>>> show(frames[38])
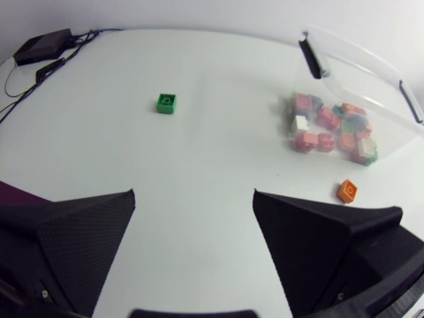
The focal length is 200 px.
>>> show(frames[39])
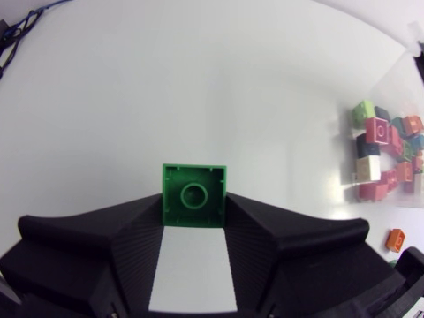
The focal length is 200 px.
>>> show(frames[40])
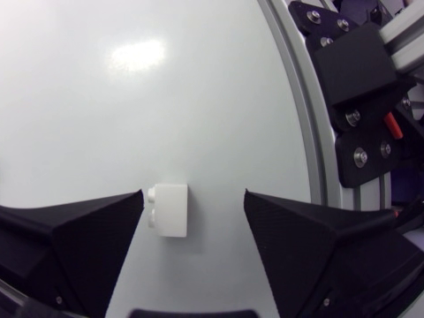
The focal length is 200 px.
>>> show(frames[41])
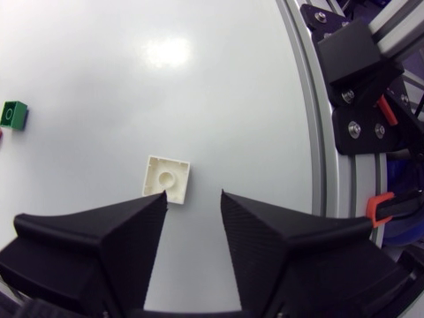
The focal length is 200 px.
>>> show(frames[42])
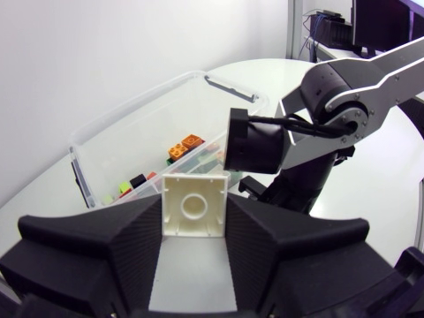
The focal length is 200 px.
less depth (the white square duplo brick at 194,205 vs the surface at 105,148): white square duplo brick at 194,205
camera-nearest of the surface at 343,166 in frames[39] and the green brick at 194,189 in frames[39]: green brick at 194,189 in frames[39]
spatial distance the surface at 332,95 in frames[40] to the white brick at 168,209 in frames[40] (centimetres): 13
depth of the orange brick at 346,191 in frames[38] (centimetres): 31
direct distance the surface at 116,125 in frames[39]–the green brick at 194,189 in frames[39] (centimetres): 16
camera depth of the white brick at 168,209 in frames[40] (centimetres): 11
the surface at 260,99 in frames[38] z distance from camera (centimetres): 41
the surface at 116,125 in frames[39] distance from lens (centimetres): 21
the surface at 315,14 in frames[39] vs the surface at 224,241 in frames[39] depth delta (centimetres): 9
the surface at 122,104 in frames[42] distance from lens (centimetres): 31
